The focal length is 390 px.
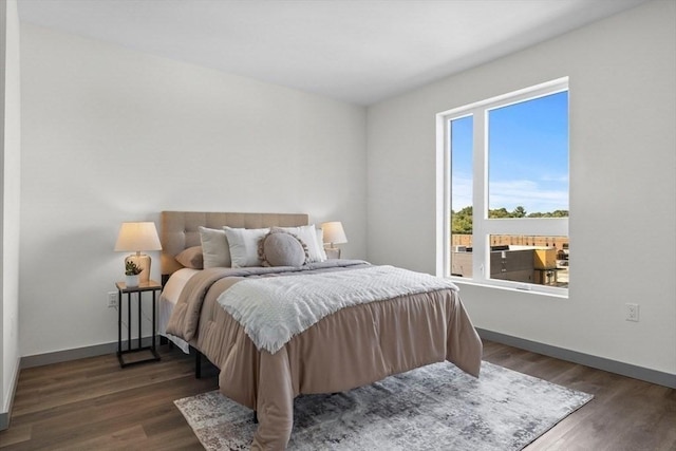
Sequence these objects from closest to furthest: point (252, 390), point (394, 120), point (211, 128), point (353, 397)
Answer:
point (252, 390), point (353, 397), point (211, 128), point (394, 120)

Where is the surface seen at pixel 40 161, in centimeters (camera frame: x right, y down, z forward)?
(-231, -50, 305)

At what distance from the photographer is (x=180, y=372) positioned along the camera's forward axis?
114 inches

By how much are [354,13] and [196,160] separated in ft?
6.53

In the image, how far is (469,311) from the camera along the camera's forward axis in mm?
3986

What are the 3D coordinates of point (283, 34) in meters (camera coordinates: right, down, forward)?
(-0.45, -1.57, 3.22)

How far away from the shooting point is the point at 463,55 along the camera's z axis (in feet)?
11.8

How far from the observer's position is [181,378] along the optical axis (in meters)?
2.78

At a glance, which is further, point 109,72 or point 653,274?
point 109,72

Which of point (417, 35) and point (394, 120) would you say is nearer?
point (417, 35)

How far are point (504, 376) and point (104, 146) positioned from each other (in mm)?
3670

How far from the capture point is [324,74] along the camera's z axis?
4.10 m

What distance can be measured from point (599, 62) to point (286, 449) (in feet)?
11.3

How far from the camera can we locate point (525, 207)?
3.66m

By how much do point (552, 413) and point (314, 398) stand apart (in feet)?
4.58

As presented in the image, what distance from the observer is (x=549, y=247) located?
3488 millimetres

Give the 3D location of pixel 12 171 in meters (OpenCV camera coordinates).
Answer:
(-2.00, -0.33, 2.40)

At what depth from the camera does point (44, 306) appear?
3.08m

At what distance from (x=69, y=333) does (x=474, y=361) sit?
3156 millimetres

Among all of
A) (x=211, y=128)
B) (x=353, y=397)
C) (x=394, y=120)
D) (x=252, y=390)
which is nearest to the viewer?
(x=252, y=390)

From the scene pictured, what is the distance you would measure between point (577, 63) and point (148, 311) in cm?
419

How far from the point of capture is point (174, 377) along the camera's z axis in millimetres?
2797
